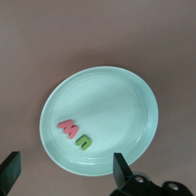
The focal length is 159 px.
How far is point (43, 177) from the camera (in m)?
0.30
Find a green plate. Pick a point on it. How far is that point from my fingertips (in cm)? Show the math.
Where the fingertips would meet: at (68, 156), depth ≈ 16.4 cm
Green plate: at (130, 101), depth ≈ 26.9 cm
Ahead = object depth - fingertip depth = 26.9 - 16.4 = 10.5 cm
Right of the fingertips ≈ 9.9 cm
Down from the fingertips ≈ -5.4 cm
Distance = √(ahead² + right² + down²) = √(10.5² + 9.9² + (-5.4)²) = 15.4 cm
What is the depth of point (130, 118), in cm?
27.9
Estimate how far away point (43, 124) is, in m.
0.25
